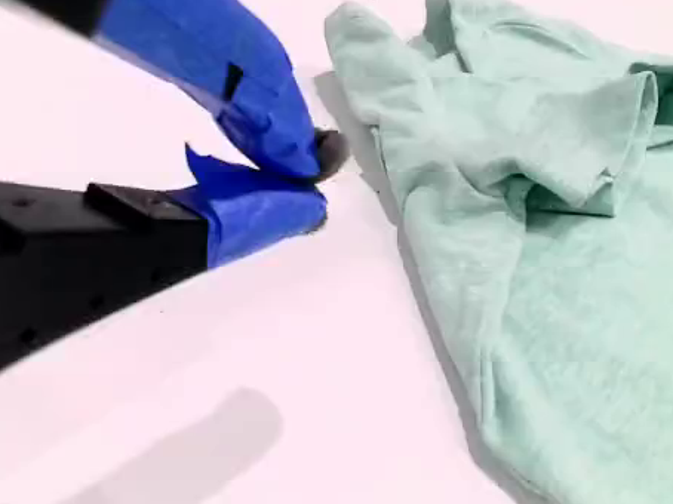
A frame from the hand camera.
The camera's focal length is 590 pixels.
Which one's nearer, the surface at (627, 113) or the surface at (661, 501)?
the surface at (661, 501)

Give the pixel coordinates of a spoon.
no spoon in view

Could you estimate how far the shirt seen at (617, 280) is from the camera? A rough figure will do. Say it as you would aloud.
one hundred thirty-three millimetres

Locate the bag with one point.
not found

